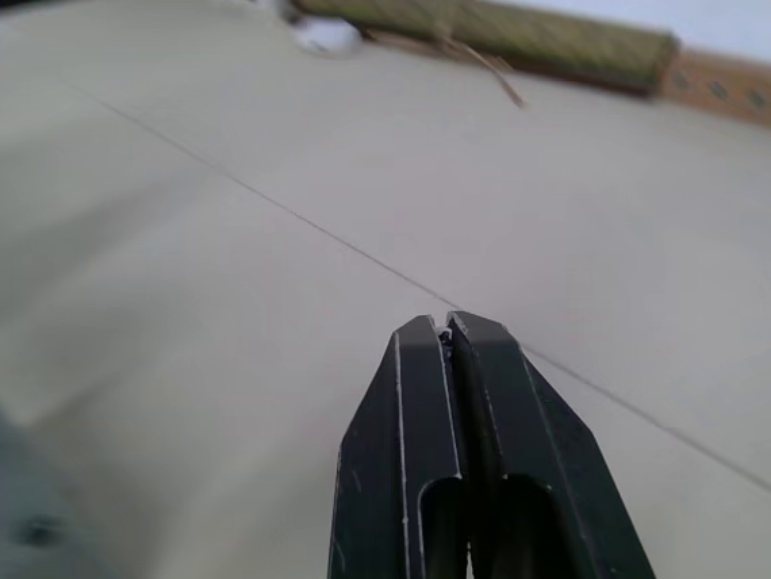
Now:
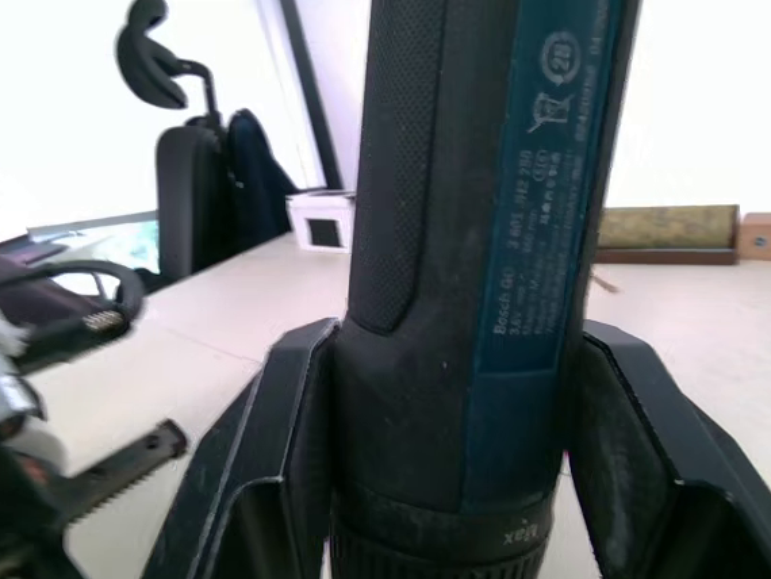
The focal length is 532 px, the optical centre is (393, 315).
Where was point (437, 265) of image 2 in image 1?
moved
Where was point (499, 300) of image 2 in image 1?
moved
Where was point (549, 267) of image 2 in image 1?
moved
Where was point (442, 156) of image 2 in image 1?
moved
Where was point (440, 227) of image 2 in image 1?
moved
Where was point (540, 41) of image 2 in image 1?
moved
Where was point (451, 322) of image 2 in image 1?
moved
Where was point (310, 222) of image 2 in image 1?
out of view
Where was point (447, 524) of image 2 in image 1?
moved
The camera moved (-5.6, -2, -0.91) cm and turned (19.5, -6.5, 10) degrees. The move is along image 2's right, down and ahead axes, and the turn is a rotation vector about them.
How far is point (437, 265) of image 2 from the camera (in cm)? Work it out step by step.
Match in image 1: it moved, so can't triangulate
Depth ≈ 6.6 cm
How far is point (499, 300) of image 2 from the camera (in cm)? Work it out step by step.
Match in image 1: it moved, so can't triangulate
Depth ≈ 6.6 cm
